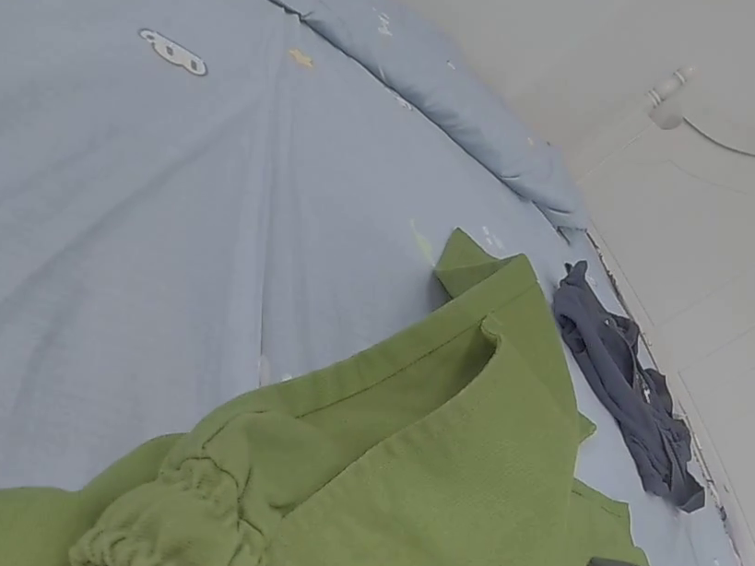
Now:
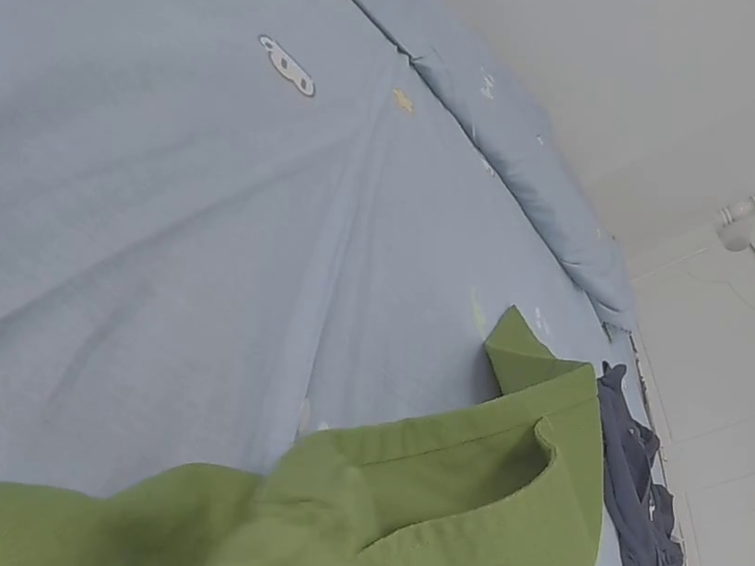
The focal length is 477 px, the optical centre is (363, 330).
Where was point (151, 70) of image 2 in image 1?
[39, 89]
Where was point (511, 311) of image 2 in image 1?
[456, 233]
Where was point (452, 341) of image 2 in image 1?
[400, 273]
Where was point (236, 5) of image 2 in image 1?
[109, 7]
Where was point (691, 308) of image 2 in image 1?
[641, 194]
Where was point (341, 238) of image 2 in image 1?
[264, 200]
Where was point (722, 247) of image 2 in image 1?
[657, 128]
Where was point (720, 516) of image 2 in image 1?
[716, 385]
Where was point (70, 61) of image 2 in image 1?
out of view
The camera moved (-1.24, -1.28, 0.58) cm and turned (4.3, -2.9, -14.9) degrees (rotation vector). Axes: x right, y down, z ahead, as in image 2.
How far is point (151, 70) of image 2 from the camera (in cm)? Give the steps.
Match in image 1: (39, 89)
Lens distortion: too large to triangulate
Estimated depth ≈ 19.0 cm
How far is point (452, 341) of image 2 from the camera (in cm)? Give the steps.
Match in image 1: (400, 273)
Lens distortion: small
Corrected for the turn = (400, 273) rotated by (-4.3, 2.9, 14.9) degrees = (433, 323)
Shift in x = 433 − 452 = -19 px
Pixels from centre = 433 − 363 = 70 px
Depth = (focal length × move right − pixels from centre × move ahead) ÷ shift = (477 × (-1.24) − 70 × 0.58) ÷ (-19) = (-591.48 − 40.6) ÷ (-19) = -632.08 ÷ (-19) = 33.3 cm
